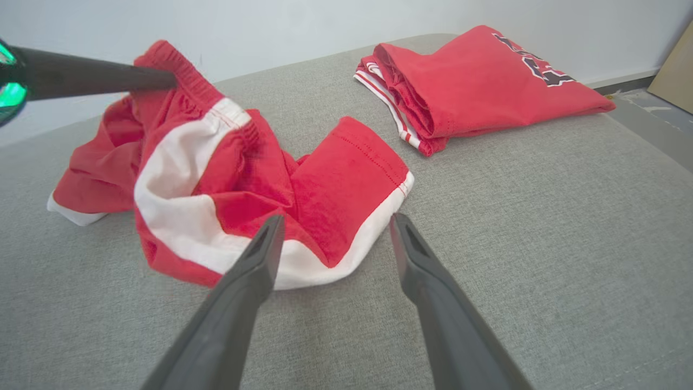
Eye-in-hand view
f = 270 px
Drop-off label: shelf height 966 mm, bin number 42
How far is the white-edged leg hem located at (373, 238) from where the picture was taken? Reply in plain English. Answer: In this image, the depth of the white-edged leg hem located at (373, 238) is roughly 7.0 inches.
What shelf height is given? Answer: The shelf height is 966 mm.
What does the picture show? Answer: A gripper holds part of a crumpled red and white garment on a grey fabric surface, with a folded red garment lying behind it.
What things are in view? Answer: Two red garments, grippers, grey fabric surface, pale wall
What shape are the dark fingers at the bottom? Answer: Long and tapered
